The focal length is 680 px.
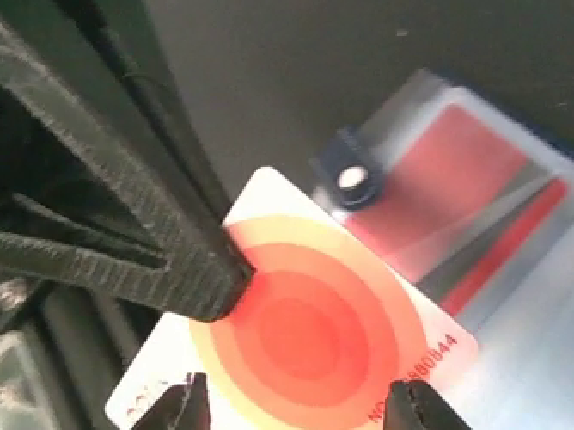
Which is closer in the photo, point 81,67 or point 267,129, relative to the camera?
point 81,67

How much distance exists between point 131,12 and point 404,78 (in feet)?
0.49

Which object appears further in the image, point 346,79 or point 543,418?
point 346,79

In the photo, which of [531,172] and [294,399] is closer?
[294,399]

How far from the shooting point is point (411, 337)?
0.425ft

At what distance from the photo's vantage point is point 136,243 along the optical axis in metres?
0.15

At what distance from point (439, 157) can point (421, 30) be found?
0.225 feet

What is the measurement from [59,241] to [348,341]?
2.54 inches

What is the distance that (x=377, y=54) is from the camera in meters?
0.29

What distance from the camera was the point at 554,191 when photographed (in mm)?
217

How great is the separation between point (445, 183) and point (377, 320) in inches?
4.57

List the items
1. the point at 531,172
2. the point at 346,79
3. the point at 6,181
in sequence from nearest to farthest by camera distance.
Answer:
the point at 6,181 → the point at 531,172 → the point at 346,79

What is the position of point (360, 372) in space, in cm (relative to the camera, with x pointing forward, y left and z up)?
(13.6, -1.5, -3.1)

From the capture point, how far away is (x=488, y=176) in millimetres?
228

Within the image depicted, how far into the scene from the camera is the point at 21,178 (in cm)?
15.8

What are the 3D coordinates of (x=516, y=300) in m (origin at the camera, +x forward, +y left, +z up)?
(0.214, -0.072, -0.027)

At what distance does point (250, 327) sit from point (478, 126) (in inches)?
5.20

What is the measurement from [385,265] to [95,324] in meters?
0.23

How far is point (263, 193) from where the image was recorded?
13.3 centimetres

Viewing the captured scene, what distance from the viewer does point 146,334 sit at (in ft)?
1.01

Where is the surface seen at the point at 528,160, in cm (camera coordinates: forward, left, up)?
(22.3, -8.0, 1.8)

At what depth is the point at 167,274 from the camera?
0.14 metres

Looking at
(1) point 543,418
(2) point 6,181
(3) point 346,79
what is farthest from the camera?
(3) point 346,79
